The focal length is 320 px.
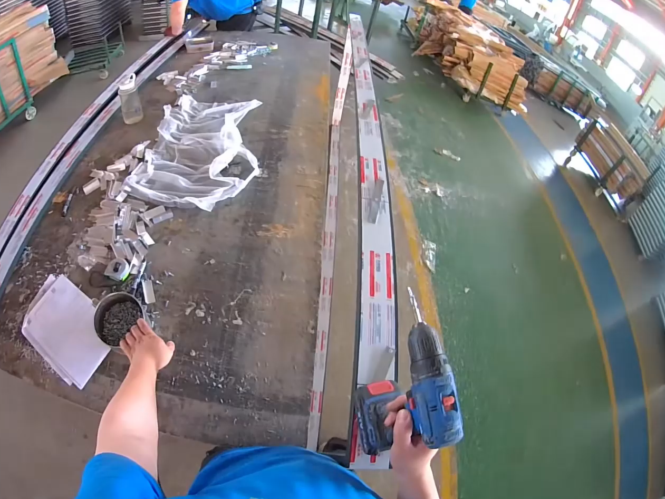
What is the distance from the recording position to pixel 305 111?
4.699ft

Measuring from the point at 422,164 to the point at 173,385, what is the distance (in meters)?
2.82

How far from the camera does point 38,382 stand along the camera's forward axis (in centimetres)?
56.4

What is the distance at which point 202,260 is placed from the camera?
0.90 m

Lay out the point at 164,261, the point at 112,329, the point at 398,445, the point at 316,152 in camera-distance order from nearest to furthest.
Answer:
the point at 398,445, the point at 112,329, the point at 164,261, the point at 316,152

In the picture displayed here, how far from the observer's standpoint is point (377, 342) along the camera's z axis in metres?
0.58

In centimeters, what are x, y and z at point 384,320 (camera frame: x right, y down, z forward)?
(10.1, 13.6, 60.6)

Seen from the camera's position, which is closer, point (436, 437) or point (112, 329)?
point (436, 437)

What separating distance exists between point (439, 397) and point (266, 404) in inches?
20.98

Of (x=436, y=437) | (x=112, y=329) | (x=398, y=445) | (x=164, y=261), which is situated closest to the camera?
(x=436, y=437)

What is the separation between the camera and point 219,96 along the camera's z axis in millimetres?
1432

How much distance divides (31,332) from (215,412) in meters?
0.63

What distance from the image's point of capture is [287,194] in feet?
3.63

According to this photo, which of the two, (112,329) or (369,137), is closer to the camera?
(112,329)

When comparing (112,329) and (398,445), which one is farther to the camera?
(112,329)

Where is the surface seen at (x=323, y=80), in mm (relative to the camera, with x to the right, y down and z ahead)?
(-29, -985, 1711)

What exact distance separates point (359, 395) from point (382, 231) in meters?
0.38

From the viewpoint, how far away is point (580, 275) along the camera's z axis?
10.149ft

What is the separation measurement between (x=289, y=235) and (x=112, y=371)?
670 mm

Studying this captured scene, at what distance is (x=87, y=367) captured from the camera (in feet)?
2.11

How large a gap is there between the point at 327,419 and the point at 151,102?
1.88 m

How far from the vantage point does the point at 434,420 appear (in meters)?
0.31

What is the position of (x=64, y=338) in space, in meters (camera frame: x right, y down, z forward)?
(-0.750, 0.257, 0.658)
